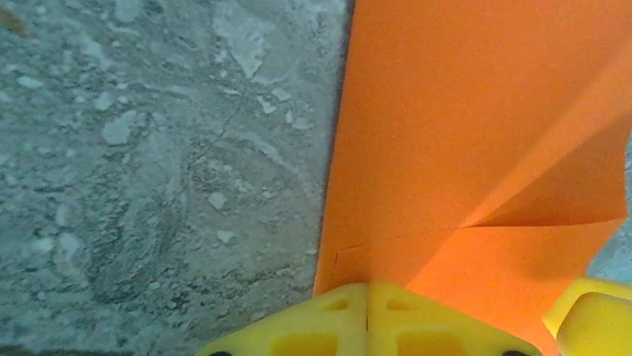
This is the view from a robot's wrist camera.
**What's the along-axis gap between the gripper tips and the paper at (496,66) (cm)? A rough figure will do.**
2 centimeters

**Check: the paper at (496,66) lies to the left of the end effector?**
No

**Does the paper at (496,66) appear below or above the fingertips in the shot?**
Above

